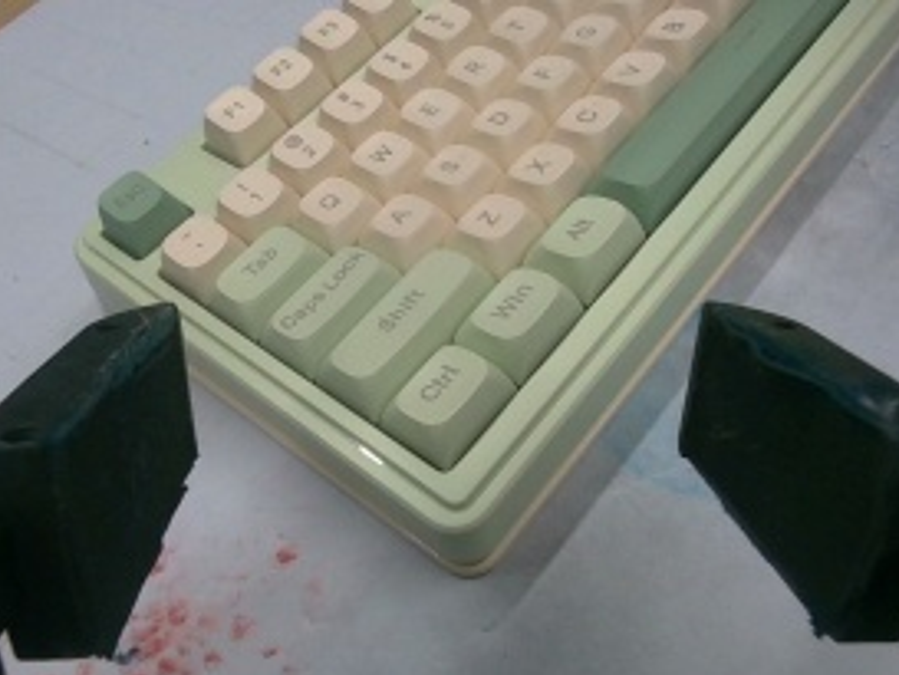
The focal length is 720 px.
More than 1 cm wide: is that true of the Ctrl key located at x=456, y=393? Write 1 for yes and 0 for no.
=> 1
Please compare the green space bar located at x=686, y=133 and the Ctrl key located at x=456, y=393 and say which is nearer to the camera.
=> The Ctrl key
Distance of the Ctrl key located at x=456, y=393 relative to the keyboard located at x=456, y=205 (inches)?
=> Around 2.1 in
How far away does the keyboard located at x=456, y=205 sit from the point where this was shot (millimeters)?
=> Around 166 mm
